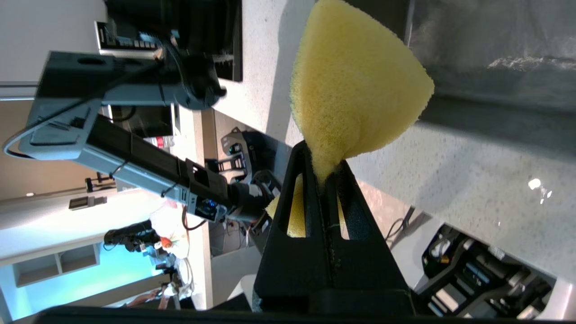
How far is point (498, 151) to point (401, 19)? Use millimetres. around 375 mm
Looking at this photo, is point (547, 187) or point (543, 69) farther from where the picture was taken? point (543, 69)
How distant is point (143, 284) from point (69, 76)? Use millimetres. around 4056 mm
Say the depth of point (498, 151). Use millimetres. around 269 mm
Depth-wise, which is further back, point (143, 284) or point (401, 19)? point (143, 284)
